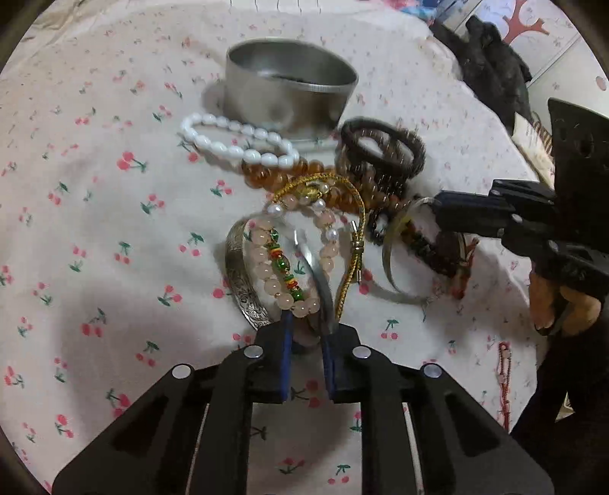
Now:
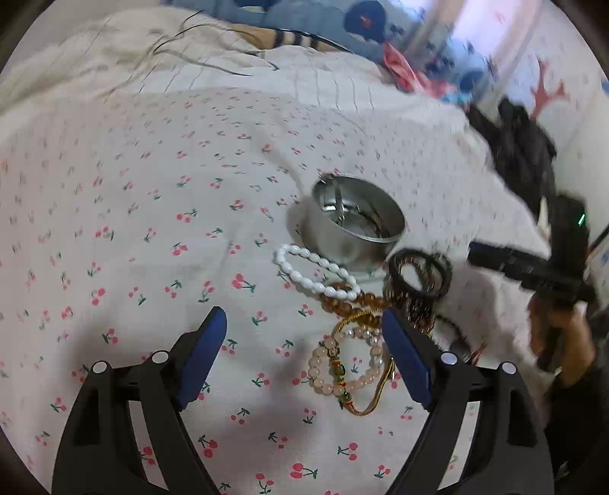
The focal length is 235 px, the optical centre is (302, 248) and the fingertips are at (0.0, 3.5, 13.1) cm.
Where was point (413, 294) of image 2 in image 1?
[377, 163]
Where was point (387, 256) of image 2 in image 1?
[337, 124]
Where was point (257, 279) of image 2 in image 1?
[150, 155]
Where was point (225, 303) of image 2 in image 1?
[110, 192]
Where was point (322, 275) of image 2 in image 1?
[244, 142]
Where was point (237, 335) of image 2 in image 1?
[127, 233]
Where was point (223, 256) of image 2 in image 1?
[108, 135]
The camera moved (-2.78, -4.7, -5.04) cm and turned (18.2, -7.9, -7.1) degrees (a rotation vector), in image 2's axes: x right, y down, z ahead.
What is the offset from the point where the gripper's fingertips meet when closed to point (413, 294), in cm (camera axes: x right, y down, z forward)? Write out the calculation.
Same point in image 1: (377, 163)
Lens distortion: too large to triangulate
Depth: about 21.0 cm
Right of the camera: about 11.0 cm
Down from the camera: about 4.5 cm
From the fingertips = (right, down, depth) - fingertips = (11.0, 4.5, 21.0) - (0.0, 3.5, 13.1) = (11.0, 1.0, 7.9) cm
Between the fingers? no
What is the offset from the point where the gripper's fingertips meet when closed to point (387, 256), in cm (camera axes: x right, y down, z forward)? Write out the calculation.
Same point in image 1: (337, 124)
Lens distortion: too large to triangulate
Depth: about 22.5 cm
Right of the camera: about 8.5 cm
Down from the camera: about 0.8 cm
From the fingertips = (right, down, depth) - fingertips = (8.5, 0.8, 22.5) - (0.0, 3.5, 13.1) = (8.5, -2.7, 9.4) cm
Between the fingers? no
